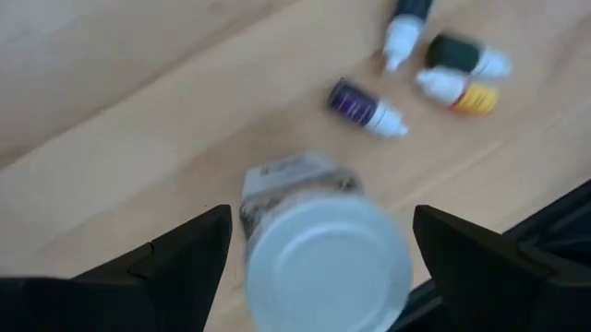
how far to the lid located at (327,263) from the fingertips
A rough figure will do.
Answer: 29 mm
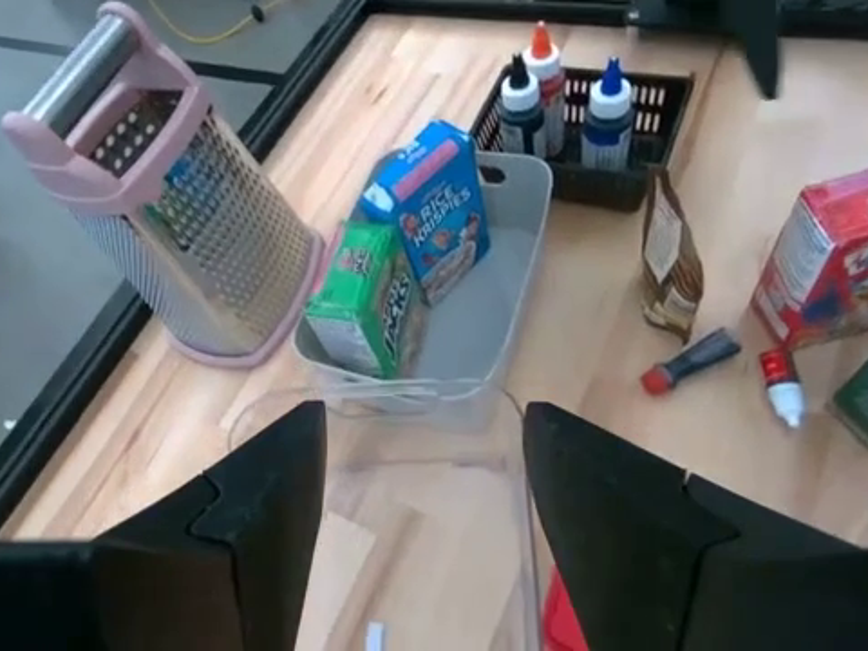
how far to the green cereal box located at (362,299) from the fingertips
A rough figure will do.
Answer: 239 mm
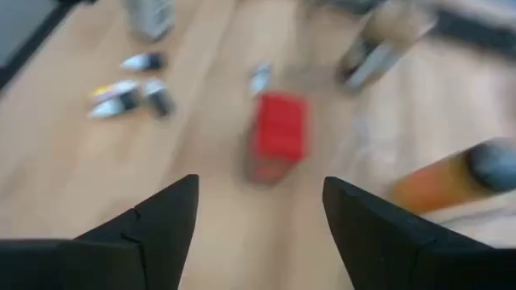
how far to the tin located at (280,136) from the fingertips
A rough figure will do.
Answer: 132 mm
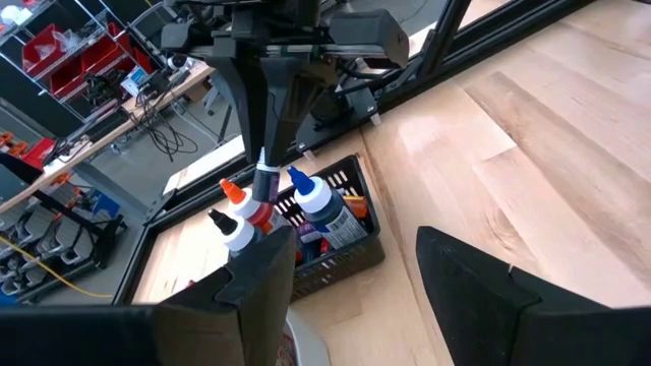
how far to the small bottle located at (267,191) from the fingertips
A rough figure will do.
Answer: 148 mm
